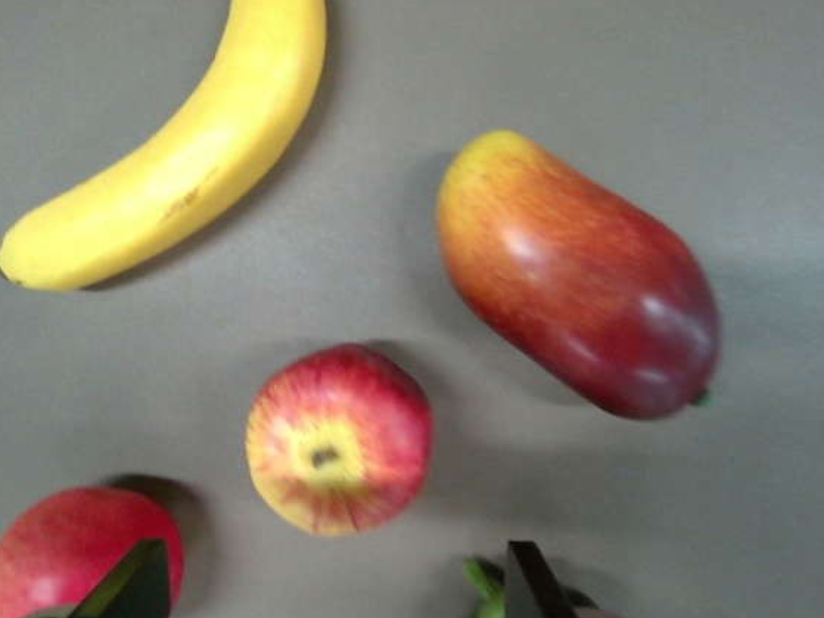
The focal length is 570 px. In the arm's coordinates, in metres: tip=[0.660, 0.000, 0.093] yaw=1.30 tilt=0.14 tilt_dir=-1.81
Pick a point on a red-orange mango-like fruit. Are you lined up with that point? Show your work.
Red-orange mango-like fruit: at (575, 278)
Where the gripper would land: (359, 523)
Offset right in the picture ~ 0.072 m
Offset up in the picture ~ 0.083 m
Picture right, in the arm's axes = (cos(yaw), sin(yaw)) = (cos(1.30), sin(1.30)) = (0.267, 0.964)
Picture up, in the arm's axes = (-sin(yaw), cos(yaw)) = (-0.964, 0.267)
Move = offset right * picture right + offset up * picture up = 0.072 * (0.267, 0.964) + 0.083 * (-0.964, 0.267) = (-0.061, 0.092) m
Target = tip + move = (0.660, 0.000) + (-0.061, 0.092) = (0.599, 0.092) m
Length of the move = sqrt((-0.061)**2 + 0.092**2) = 0.110 m
Lined up (within 0.02 m)? 0.110 >= 0.02, so no
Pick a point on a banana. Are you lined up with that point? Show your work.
Banana: at (179, 151)
Where the gripper would land: (359, 523)
Offset right in the picture ~ -0.069 m
Offset up in the picture ~ 0.136 m
Picture right, in the arm's axes = (cos(yaw), sin(yaw)) = (cos(1.30), sin(1.30)) = (0.267, 0.964)
Picture up, in the arm's axes = (-sin(yaw), cos(yaw)) = (-0.964, 0.267)
Move = offset right * picture right + offset up * picture up = -0.069 * (0.267, 0.964) + 0.136 * (-0.964, 0.267) = (-0.150, -0.030) m
Target = tip + move = (0.660, 0.000) + (-0.150, -0.030) = (0.510, -0.030) m
Length of the move = sqrt((-0.150)**2 + (-0.030)**2) = 0.153 m
Lined up (within 0.02 m)? 0.153 >= 0.02, so no
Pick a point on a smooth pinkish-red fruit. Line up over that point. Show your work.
Smooth pinkish-red fruit: at (61, 562)
Where the gripper would land: (359, 523)
Offset right in the picture ~ -0.117 m
Offset up in the picture ~ -0.021 m
Picture right, in the arm's axes = (cos(yaw), sin(yaw)) = (cos(1.30), sin(1.30)) = (0.267, 0.964)
Picture up, in the arm's axes = (-sin(yaw), cos(yaw)) = (-0.964, 0.267)
Move = offset right * picture right + offset up * picture up = -0.117 * (0.267, 0.964) + (-0.021) * (-0.964, 0.267) = (-0.011, -0.118) m
Target = tip + move = (0.660, 0.000) + (-0.011, -0.118) = (0.649, -0.118) m
Length of the move = sqrt((-0.011)**2 + (-0.118)**2) = 0.119 m
Lined up before moving (within 0.02 m)? 0.119 >= 0.02, so no
